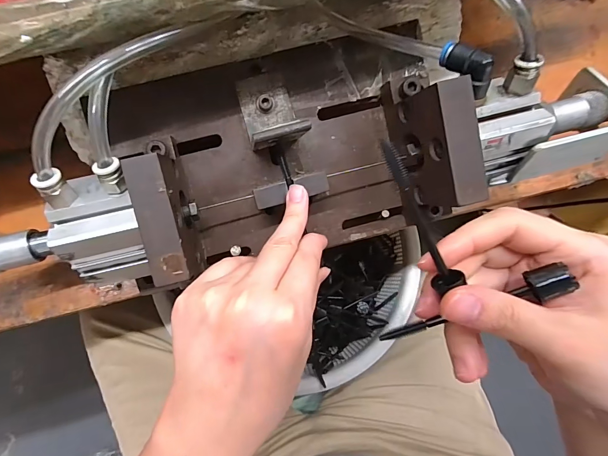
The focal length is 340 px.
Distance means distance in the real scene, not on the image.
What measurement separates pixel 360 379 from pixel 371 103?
340 millimetres

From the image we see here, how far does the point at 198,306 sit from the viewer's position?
0.526ft

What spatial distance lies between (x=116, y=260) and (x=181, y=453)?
11.5 cm

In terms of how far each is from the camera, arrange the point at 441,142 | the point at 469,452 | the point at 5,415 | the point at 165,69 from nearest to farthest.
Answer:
the point at 441,142, the point at 165,69, the point at 469,452, the point at 5,415

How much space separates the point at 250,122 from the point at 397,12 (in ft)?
0.476

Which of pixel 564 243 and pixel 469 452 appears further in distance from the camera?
pixel 469 452

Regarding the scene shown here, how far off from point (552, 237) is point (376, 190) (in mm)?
122

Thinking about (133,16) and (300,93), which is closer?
(133,16)

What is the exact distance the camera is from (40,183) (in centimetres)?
16.3

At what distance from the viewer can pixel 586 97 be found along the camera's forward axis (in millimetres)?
248

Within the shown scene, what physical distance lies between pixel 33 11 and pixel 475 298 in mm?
232

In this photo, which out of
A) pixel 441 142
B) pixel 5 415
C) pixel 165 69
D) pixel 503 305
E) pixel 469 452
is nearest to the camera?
pixel 503 305

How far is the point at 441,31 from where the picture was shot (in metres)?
0.281

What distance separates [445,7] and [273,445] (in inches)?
17.17

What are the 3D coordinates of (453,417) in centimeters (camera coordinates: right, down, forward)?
(16.2, 21.0, 39.5)

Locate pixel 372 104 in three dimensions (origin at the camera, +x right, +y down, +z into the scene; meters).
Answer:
(0.049, -0.092, 0.259)

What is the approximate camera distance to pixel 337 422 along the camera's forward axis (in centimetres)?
39.6

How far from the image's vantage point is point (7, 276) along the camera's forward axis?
9.93 inches

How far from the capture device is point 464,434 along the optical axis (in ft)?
1.275

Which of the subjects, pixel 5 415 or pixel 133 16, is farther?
pixel 5 415

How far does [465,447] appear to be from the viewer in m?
0.383

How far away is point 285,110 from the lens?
243 mm

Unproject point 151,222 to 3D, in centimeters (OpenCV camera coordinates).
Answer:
(-8.2, -0.3, 17.5)
